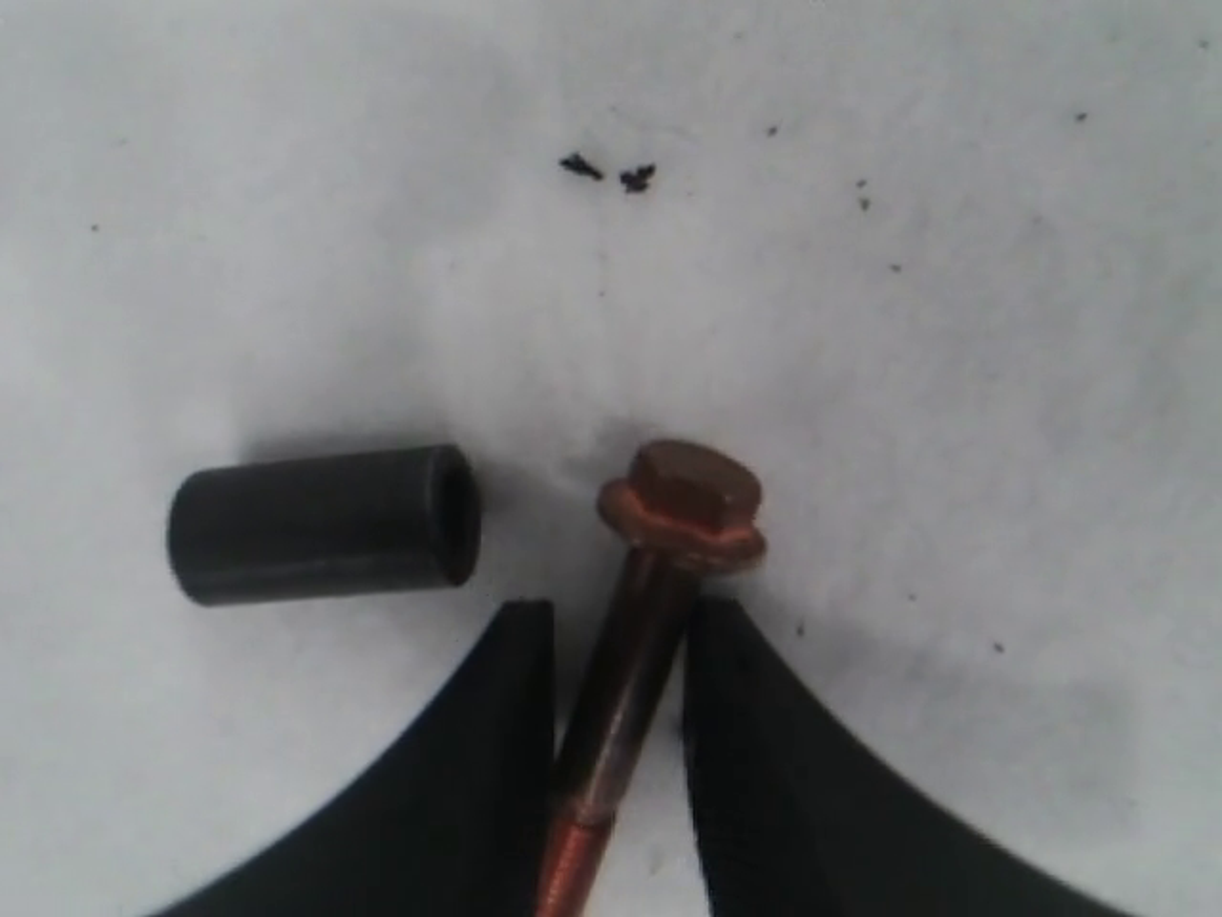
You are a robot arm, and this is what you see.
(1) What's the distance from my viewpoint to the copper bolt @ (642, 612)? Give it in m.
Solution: 0.105m
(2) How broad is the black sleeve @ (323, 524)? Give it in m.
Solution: 0.017m
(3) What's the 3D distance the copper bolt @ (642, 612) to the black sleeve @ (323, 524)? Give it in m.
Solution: 0.037m
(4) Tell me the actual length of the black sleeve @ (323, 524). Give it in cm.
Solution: 3.6cm
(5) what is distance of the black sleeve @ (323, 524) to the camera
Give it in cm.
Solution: 10.7cm
